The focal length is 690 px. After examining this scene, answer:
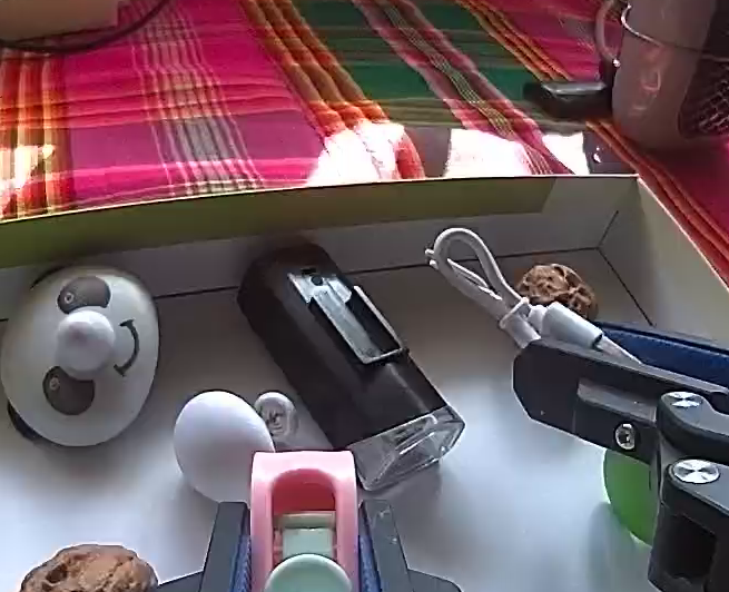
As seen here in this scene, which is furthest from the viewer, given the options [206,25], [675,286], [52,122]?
[206,25]

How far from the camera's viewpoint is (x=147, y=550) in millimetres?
139

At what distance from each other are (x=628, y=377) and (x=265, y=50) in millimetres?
246

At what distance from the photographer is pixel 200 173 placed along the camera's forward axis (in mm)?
229

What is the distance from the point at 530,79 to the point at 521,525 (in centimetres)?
25.9

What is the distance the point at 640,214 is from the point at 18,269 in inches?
7.69

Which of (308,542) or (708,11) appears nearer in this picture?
(308,542)

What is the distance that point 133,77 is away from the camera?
0.272 metres

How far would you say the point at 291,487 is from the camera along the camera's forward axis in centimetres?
11.1

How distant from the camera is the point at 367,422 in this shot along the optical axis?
0.153 metres

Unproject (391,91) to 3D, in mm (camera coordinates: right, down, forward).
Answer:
(13, -93, 304)

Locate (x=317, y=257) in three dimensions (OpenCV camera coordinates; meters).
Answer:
(-0.012, -0.010, 0.184)

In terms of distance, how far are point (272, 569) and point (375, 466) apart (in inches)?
2.12

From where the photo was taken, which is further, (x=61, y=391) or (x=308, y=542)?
(x=61, y=391)

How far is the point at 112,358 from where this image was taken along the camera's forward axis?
0.485 ft

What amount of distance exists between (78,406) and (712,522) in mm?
130

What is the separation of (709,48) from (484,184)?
0.519 feet

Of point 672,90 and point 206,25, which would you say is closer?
point 672,90

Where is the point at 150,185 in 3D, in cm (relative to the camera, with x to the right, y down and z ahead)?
(-7.0, -3.7, 21.8)

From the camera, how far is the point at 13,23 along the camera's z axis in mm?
278

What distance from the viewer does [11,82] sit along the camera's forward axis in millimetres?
259

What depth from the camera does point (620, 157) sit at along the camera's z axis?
30.8 centimetres

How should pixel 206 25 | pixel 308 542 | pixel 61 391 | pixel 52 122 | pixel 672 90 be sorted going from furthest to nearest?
pixel 206 25 > pixel 672 90 > pixel 52 122 > pixel 61 391 > pixel 308 542
